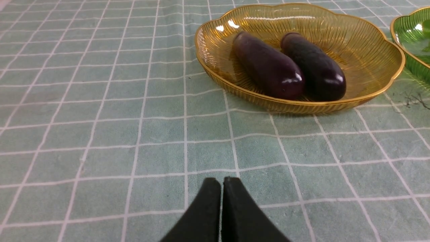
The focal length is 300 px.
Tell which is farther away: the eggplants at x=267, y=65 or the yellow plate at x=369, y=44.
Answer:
The yellow plate.
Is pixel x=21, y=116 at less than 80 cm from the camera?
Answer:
Yep.
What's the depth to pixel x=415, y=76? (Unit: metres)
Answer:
0.373 m.
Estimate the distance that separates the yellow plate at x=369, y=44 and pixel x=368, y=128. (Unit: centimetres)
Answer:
14.8 cm.
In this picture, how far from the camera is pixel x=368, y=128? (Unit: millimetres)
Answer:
314 mm.
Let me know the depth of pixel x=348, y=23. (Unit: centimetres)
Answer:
42.4 cm.
